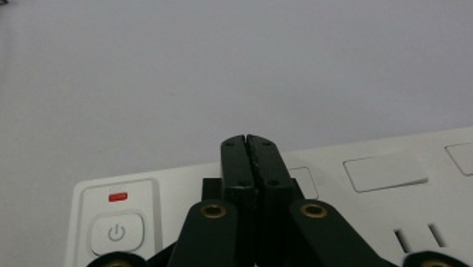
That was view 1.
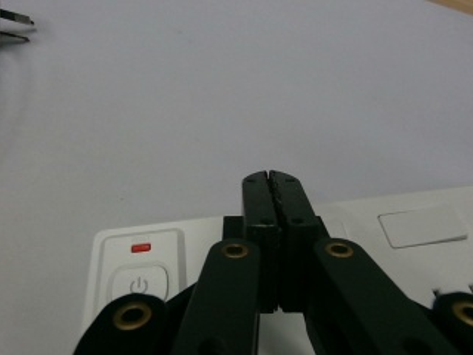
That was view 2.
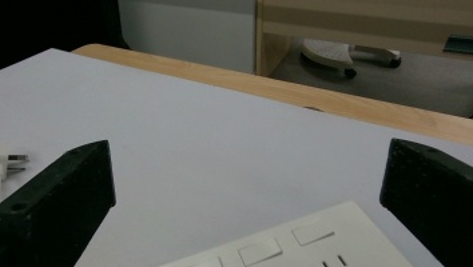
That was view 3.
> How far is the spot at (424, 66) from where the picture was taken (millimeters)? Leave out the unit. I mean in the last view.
1775
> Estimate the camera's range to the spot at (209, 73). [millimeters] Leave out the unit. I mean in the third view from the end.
185
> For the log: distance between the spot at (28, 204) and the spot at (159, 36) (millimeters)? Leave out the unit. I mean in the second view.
152
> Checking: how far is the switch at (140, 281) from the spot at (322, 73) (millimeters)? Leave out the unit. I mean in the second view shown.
172
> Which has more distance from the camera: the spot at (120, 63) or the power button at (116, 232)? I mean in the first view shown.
spot at (120, 63)
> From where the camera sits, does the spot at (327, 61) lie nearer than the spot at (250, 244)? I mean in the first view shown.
no
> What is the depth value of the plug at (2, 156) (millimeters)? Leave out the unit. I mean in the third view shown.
285
